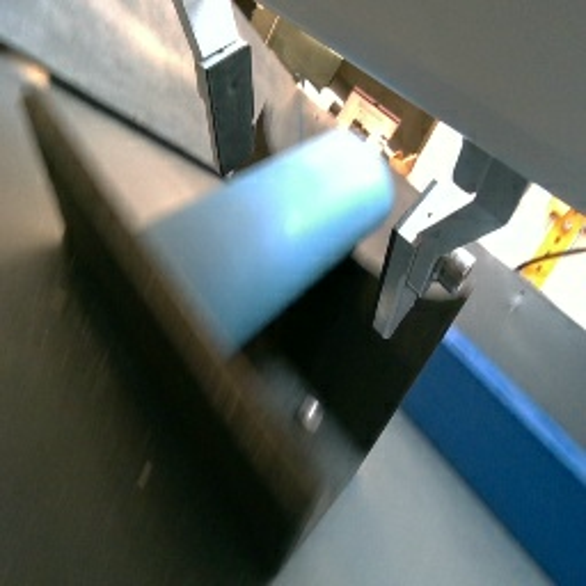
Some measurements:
Question: Work out how far the peg at (284, 220) is from the camera's viewpoint. Give it in millimetres.
Answer: 115 mm

Question: How far is the peg at (284, 220) to point (81, 561), in millimetres?
Answer: 83 mm

Question: I want the one farther from the camera, point (30, 369) or point (81, 561).
Answer: point (30, 369)

Question: Checking: how far is point (28, 516) from point (120, 268), in millimetres?
Answer: 43 mm

Question: Of the two, point (422, 314) and point (28, 516), which is closest to the camera?
Answer: point (28, 516)

Question: What's the distance to point (175, 81) from the camera position, in millimetres?
Answer: 366 mm

